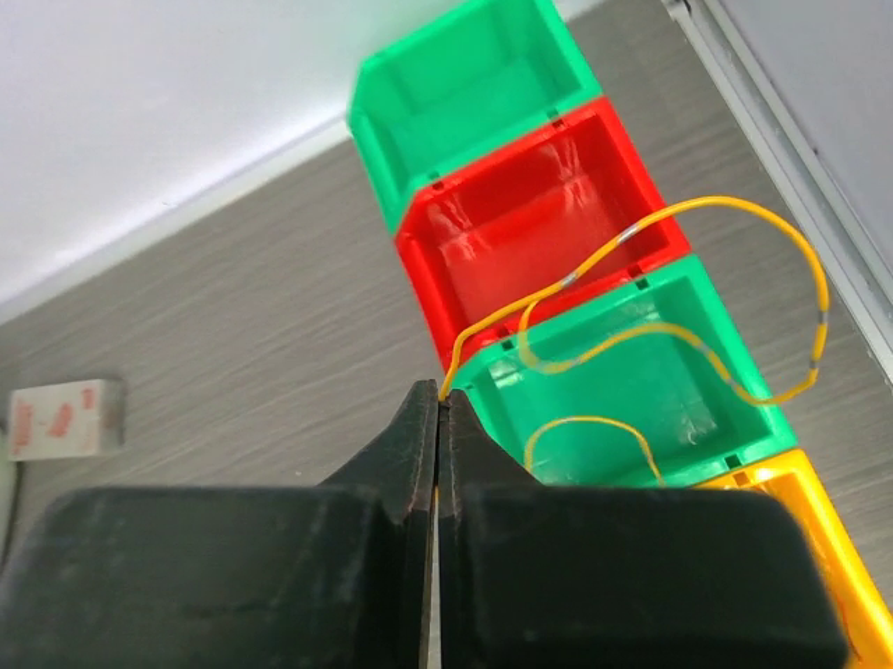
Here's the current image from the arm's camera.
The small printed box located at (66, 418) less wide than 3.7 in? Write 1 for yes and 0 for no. 1
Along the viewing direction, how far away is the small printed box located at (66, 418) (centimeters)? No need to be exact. Close to 50 cm.
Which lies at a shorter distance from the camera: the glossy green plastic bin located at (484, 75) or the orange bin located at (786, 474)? The orange bin, it seems.
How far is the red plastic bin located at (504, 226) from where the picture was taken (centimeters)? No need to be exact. The depth is 44 cm.
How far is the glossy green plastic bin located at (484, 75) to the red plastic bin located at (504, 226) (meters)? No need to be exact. It's about 0.14 m.
